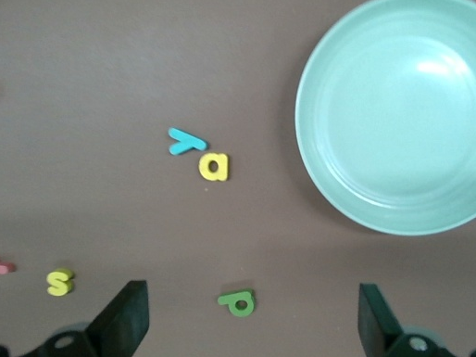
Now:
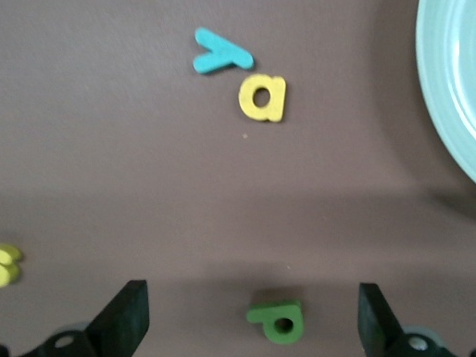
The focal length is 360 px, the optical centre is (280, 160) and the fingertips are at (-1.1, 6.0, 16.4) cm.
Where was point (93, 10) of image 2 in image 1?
[104, 120]
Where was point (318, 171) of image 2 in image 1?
[253, 207]
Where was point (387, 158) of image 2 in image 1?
[295, 195]
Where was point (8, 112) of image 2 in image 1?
[56, 184]
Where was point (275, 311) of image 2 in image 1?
[235, 296]
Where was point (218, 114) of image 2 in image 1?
[187, 178]
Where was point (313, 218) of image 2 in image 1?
[254, 236]
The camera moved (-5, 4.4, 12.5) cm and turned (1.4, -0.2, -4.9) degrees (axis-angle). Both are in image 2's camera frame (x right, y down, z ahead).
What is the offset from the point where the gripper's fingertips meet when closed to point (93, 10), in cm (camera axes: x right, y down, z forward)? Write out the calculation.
Same point in image 1: (104, 120)
Lens distortion: small
Without the rotation = (104, 120) rotated by (-1.4, 0.2, 4.9) degrees = (110, 114)
Parallax in y = 114 - 10 = 104 px
Pixels from centre = 114 - 160 = -46 px
Depth = (focal length * move down - pixels from centre * move ahead) / parallax = (360 * 4.4 - (-46) * 12.5) / 104 = (1584 - (-575)) / 104 = 2159 / 104 = 20.8 cm
Right of the camera ~ -10.9 cm
Down from the camera ~ -8.8 cm
From the fingertips = (right, down, depth) - fingertips = (-10.9, -8.8, 20.8) - (-1.1, 6.0, 16.4) = (-9.8, -14.8, 4.4) cm
Is that point where the fingertips would close? no
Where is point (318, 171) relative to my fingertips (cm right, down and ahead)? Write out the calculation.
Same point in image 1: (253, 207)
Lens distortion: small
Without the rotation = (253, 207) rotated by (-1.4, 0.2, 4.9) degrees = (250, 214)
Parallax in x = 250 - 318 = -68 px
Pixels from centre = 250 - 280 = -30 px
Depth = (focal length * move right - pixels from centre * move ahead) / parallax = (360 * (-5) - (-30) * 12.5) / (-68) = (-1800 - (-375)) / (-68) = -1425 / (-68) = 21.0 cm
Right of the camera = (x - centre x) * depth / focal length = (318 - 280) * 21.0 / 360 = 2.2 cm
Down from the camera = (y - centre y) * depth / focal length = (171 - 160) * 21.0 / 360 = 0.6 cm
From the fingertips = (right, down, depth) - fingertips = (2.2, 0.6, 21.0) - (-1.1, 6.0, 16.4) = (3.3, -5.4, 4.6) cm
Is that point where the fingertips would close? no
